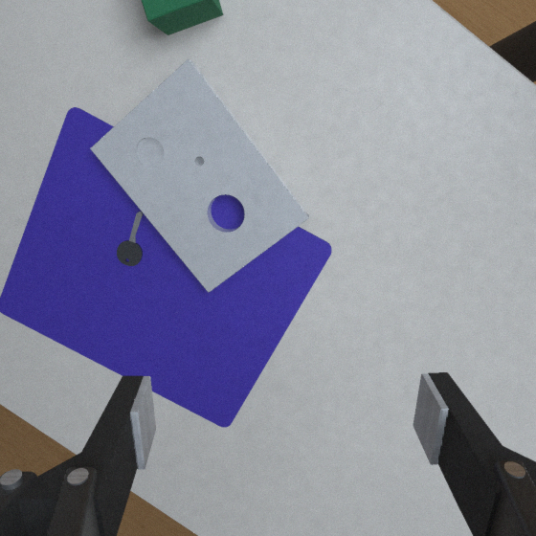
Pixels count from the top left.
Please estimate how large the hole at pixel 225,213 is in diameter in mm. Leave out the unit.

35

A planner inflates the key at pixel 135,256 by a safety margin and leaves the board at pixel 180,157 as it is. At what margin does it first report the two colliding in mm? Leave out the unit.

5

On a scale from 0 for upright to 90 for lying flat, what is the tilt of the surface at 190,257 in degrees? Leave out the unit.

90

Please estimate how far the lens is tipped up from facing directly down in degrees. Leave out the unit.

16

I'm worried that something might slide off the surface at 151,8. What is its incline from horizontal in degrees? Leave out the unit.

0

